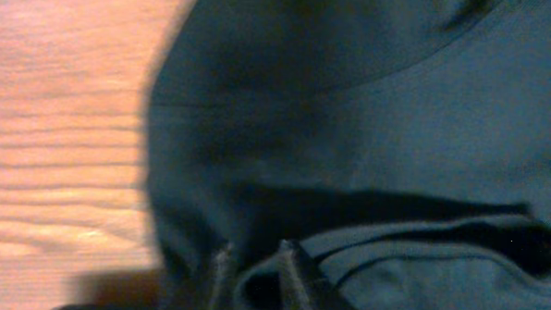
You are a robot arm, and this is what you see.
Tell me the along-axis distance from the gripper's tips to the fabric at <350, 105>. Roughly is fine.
It's 0.08 meters.
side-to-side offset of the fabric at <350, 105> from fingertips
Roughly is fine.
It's 0.05 meters right.
